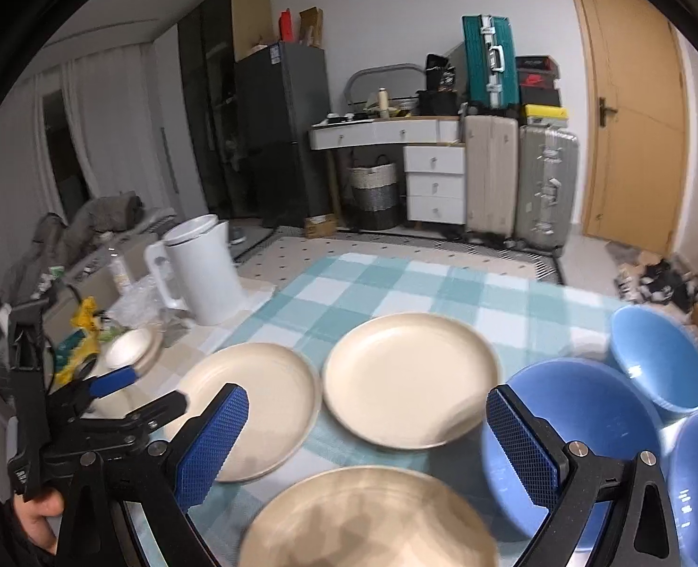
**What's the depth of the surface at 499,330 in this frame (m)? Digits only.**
0.375

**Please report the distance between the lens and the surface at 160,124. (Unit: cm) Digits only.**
255.8

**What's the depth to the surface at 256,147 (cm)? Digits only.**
222.9

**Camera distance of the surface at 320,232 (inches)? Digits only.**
86.2

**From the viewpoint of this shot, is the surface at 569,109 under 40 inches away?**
No.

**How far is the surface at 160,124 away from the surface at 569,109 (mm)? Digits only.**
4169

